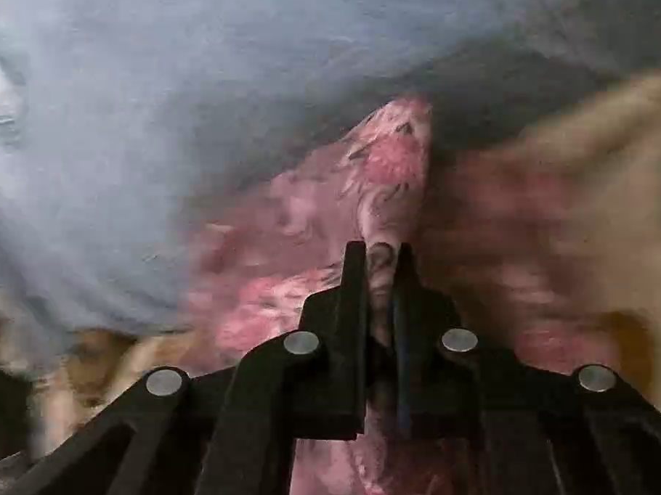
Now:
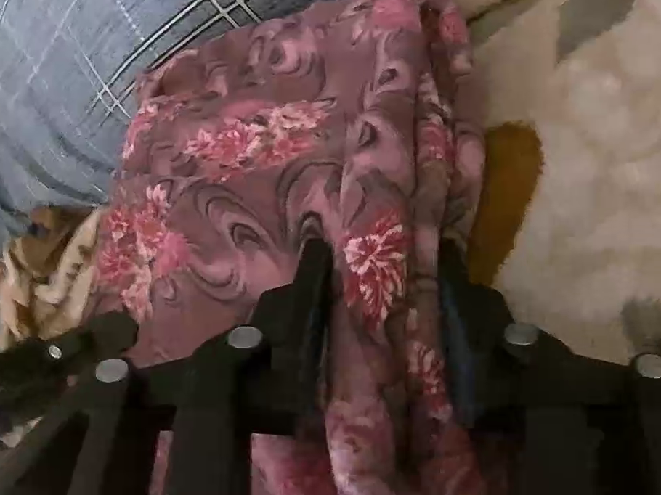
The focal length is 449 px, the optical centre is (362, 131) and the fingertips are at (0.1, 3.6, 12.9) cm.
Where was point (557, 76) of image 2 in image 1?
out of view
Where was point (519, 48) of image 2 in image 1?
[625, 218]
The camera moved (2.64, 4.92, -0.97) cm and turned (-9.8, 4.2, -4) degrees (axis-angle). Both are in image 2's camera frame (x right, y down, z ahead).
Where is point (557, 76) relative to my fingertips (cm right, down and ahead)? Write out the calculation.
In image 1: out of view, so can't triangulate
Depth by eye ≈ 15.3 cm
Right of the camera ≈ 7.1 cm
Down from the camera ≈ -2.0 cm
Offset = (right, down, depth) - fingertips = (7.1, -2.0, 15.3) - (0.1, 3.6, 12.9) = (7.0, -5.6, 2.4) cm
Is that point where the fingertips would close? no
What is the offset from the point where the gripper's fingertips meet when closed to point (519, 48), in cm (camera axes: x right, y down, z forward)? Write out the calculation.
In image 1: (625, 218)
Lens distortion: too large to triangulate
Depth by eye ≈ 17.8 cm
Right of the camera ≈ 6.6 cm
Down from the camera ≈ -3.5 cm
Offset = (right, down, depth) - fingertips = (6.6, -3.5, 17.8) - (0.1, 3.6, 12.9) = (6.5, -7.1, 4.9) cm
Is that point where the fingertips would close? no
